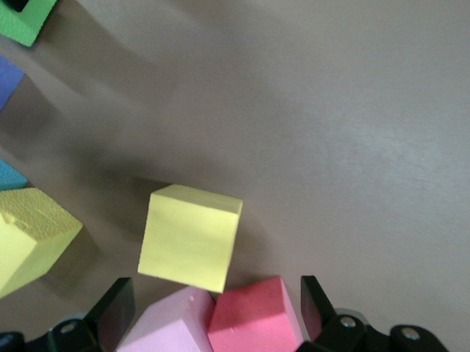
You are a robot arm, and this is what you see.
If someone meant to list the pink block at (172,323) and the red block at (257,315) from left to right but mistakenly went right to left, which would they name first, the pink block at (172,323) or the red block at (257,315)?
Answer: the red block
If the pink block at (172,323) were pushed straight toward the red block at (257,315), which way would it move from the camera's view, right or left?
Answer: right
